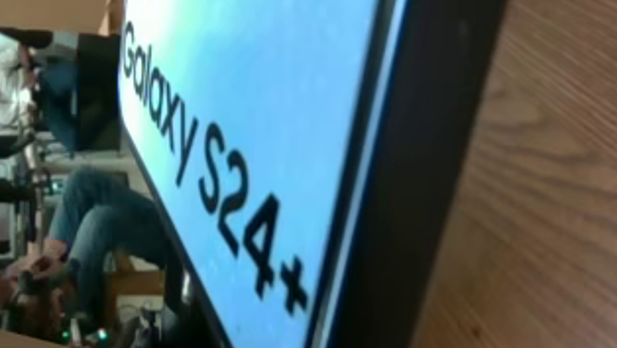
Question: How far does the camera sit from the spot at column 193, row 126?
Answer: ~6.8 cm.

Question: Which is the more distant of the spot at column 598, row 329 and the spot at column 205, row 217?
Answer: The spot at column 598, row 329.

Question: Work out how far the spot at column 488, row 227 is from the camera's viewpoint.
Answer: ~39.4 cm.

Question: The spot at column 452, row 268 and the spot at column 44, row 183: which is further from the camera?
Answer: The spot at column 44, row 183.

Question: Distance of the spot at column 95, row 77 from the lens?
Answer: ~338.7 cm.

